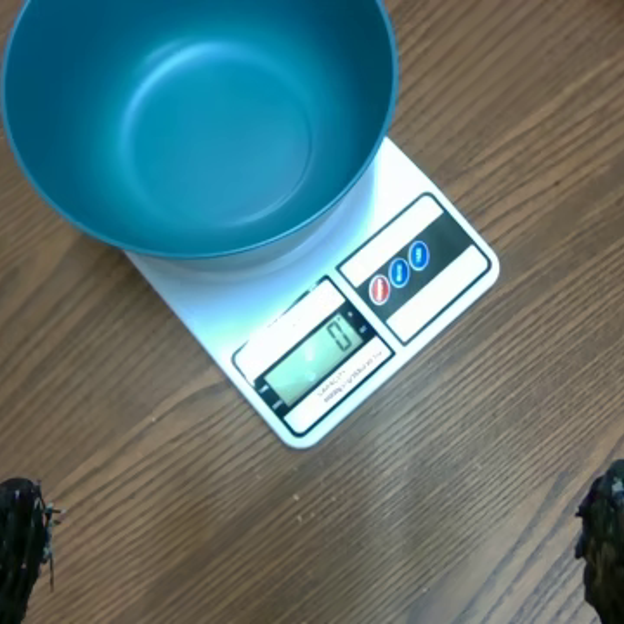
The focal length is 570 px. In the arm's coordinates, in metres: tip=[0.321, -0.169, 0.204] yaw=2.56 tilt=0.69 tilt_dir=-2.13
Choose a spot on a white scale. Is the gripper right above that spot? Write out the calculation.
White scale: at (309, 319)
Where the gripper would land: (324, 469)
Offset right in the picture: about -0.009 m
Offset up in the picture: about 0.077 m
Picture right, in the arm's axes = (cos(yaw), sin(yaw)) = (cos(2.56), sin(2.56)) = (-0.836, 0.549)
Picture up, in the arm's axes = (-sin(yaw), cos(yaw)) = (-0.549, -0.836)
Move = offset right * picture right + offset up * picture up = -0.009 * (-0.836, 0.549) + 0.077 * (-0.549, -0.836) = (-0.035, -0.069) m
Goal = tip + move = (0.321, -0.169) + (-0.035, -0.069) = (0.286, -0.238) m
Distance to move = sqrt((-0.035)^2 + (-0.069)^2) = 0.077 m
Lined up (within 0.02 m)? 0.077 >= 0.02, so no
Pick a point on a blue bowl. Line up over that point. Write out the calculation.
Blue bowl: at (198, 110)
Where the gripper would land: (324, 469)
Offset right in the picture: about -0.068 m
Offset up in the picture: about 0.186 m
Picture right, in the arm's axes = (cos(yaw), sin(yaw)) = (cos(2.56), sin(2.56)) = (-0.836, 0.549)
Picture up, in the arm's axes = (-sin(yaw), cos(yaw)) = (-0.549, -0.836)
Move = offset right * picture right + offset up * picture up = -0.068 * (-0.836, 0.549) + 0.186 * (-0.549, -0.836) = (-0.045, -0.193) m
Goal = tip + move = (0.321, -0.169) + (-0.045, -0.193) = (0.276, -0.362) m
Distance to move = sqrt((-0.045)^2 + (-0.193)^2) = 0.198 m
Lined up already (within 0.02 m)? 0.198 >= 0.02, so no
